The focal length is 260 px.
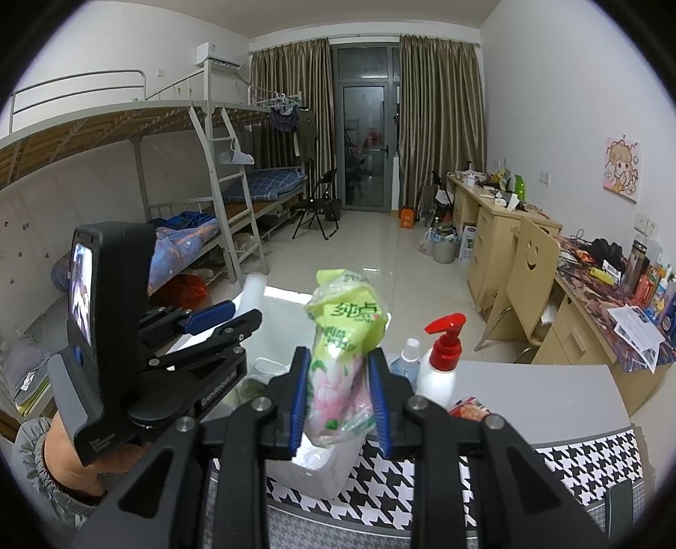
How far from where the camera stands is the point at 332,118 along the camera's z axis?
3.021 m

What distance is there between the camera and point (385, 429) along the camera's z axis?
0.071 meters

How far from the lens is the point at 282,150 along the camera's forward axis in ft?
11.032

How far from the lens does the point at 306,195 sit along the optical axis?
359.7 cm

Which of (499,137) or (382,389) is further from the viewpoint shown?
(499,137)

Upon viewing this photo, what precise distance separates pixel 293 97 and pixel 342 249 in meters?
2.252

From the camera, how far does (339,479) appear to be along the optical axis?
182mm

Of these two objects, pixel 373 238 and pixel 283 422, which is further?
pixel 373 238

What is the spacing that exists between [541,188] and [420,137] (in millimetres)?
1916

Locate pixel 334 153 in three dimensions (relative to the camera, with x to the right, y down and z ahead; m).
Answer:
(-0.055, -1.923, 3.347)

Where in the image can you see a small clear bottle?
(405,359)

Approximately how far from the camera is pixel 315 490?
183mm

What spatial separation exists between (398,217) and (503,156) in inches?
68.84

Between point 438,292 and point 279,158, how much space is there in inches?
116.97

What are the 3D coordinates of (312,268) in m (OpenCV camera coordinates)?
(-0.224, -0.173, 2.281)

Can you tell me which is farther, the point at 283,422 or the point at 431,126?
the point at 431,126

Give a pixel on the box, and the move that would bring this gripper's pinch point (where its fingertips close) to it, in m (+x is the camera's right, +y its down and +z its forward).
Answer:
(325,468), offset (-0.009, 0.079, 0.006)

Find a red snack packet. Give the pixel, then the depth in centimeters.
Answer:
(467, 407), 30.0 centimeters

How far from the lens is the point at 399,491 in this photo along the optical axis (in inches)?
8.91

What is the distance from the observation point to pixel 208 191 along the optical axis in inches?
108.08
